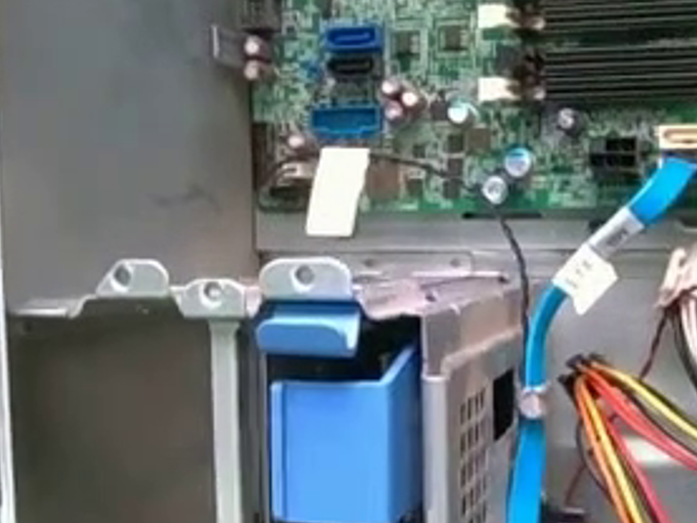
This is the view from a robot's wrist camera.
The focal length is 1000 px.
- lens-to-spot at (300,428) distance: 0.177 m
- nearer the camera, the spot at (280,89) or the spot at (16,270): The spot at (16,270)
- true distance the spot at (91,132) to the spot at (300,428): 0.117 m
- camera-to-spot at (192,506) distance: 0.297 m
- the spot at (459,54) camera distance: 0.308 m
- the spot at (308,134) distance to camera: 0.323 m
- depth at the spot at (91,132): 0.259 m
